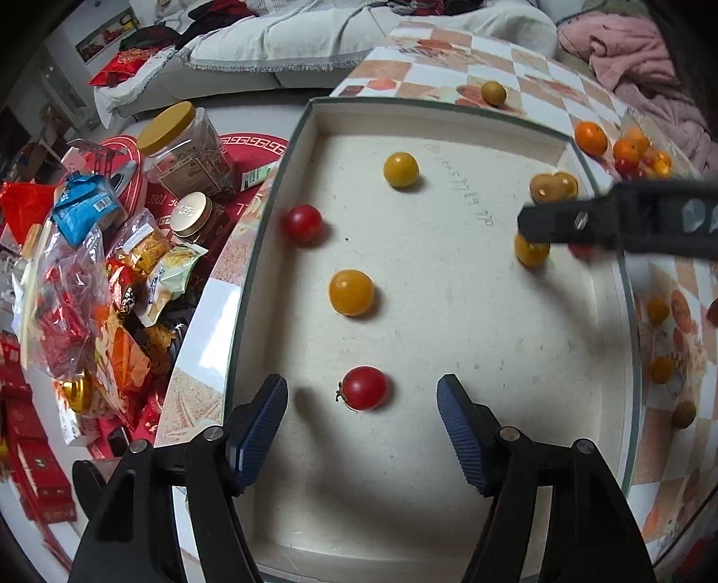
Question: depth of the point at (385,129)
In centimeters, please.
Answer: 17.9 centimeters

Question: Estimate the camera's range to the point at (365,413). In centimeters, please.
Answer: 12.7 centimeters

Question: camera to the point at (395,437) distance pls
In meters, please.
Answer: 0.123 meters

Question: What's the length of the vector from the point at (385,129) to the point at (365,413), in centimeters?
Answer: 19.4 centimeters

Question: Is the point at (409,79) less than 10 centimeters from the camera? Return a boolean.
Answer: false

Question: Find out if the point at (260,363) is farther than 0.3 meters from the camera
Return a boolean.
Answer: false

